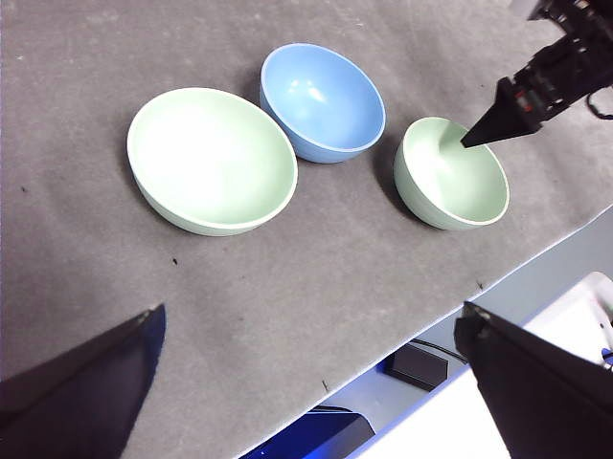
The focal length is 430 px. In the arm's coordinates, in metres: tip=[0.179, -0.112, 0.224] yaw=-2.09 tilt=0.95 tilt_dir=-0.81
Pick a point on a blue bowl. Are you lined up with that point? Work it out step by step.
Blue bowl: at (316, 93)
Where the gripper would land, going straight down: (201, 417)
Offset right in the image ≈ 0.083 m
Offset up in the image ≈ 0.341 m
Image right, in the arm's axes = (cos(yaw), sin(yaw)) = (cos(-2.09), sin(-2.09)) = (-0.496, -0.868)
Image up, in the arm's axes = (-sin(yaw), cos(yaw)) = (0.868, -0.496)
Move = offset right · image right + offset up · image up = 0.083 · (-0.496, -0.868) + 0.341 · (0.868, -0.496) = (0.255, -0.241) m
Target = tip + move = (0.179, -0.112) + (0.255, -0.241) = (0.434, -0.353) m
Distance to move = √(0.255² + (-0.241)²) = 0.351 m
Lined up (within 0.02 m)? 0.351 ≥ 0.02, so no
